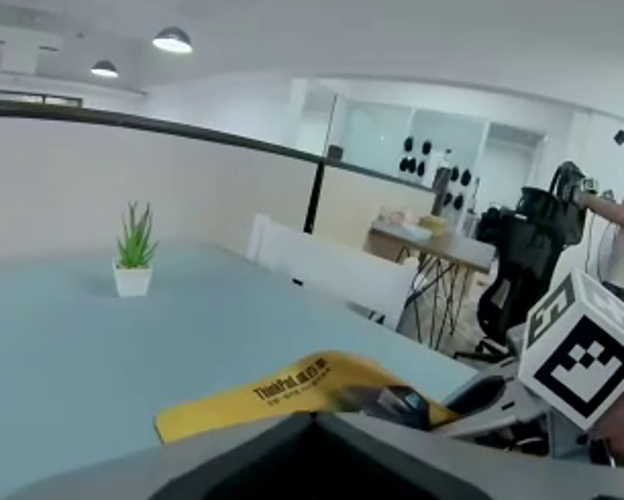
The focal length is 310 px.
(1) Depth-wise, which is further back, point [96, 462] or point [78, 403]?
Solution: Point [78, 403]
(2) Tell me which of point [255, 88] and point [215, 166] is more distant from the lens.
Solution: Point [255, 88]
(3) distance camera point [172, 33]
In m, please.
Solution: 3.298 m
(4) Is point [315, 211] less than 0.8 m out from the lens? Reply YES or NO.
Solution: NO
